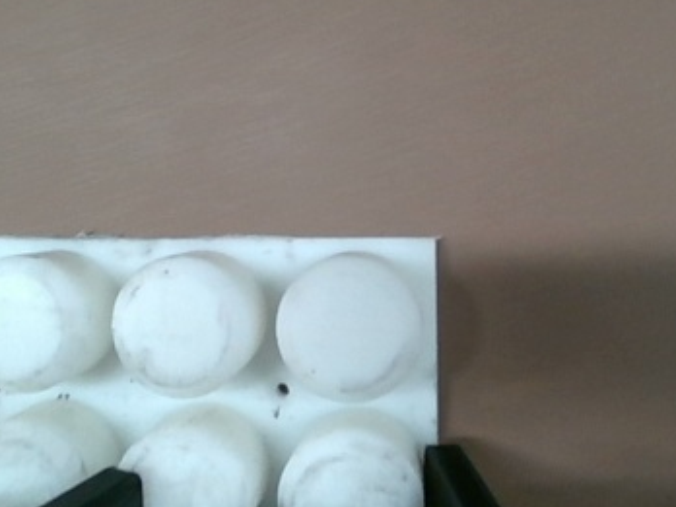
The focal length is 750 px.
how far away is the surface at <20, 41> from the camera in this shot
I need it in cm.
17.2 centimeters or so.
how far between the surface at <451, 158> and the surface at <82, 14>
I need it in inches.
Around 3.6 inches.
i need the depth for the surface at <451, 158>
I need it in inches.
Estimated at 6.2 inches.
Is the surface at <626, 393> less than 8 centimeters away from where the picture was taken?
No
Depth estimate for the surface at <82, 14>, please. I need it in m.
0.169 meters, roughly.
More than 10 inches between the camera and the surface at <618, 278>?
No
